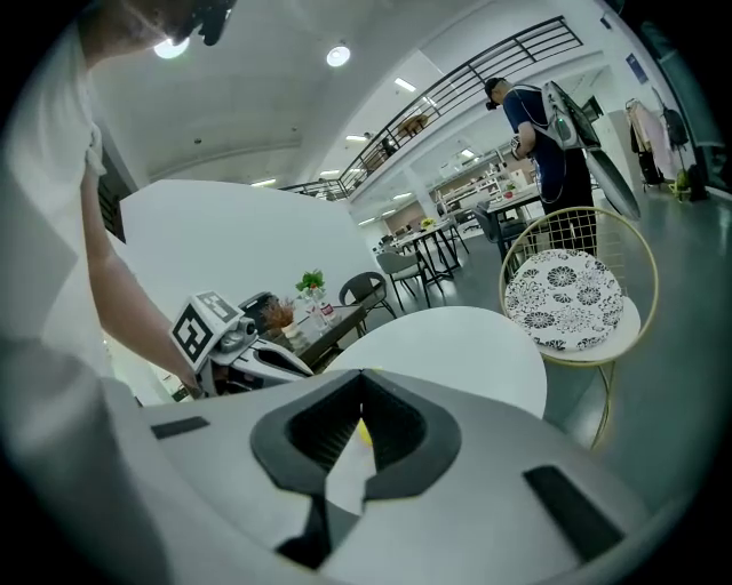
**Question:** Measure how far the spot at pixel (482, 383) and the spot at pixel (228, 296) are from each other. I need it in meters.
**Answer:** The distance is about 2.72 m.

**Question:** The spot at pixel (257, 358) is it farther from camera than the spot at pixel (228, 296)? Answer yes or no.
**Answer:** no

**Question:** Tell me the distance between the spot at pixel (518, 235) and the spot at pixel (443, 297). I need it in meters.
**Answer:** About 1.07 m.

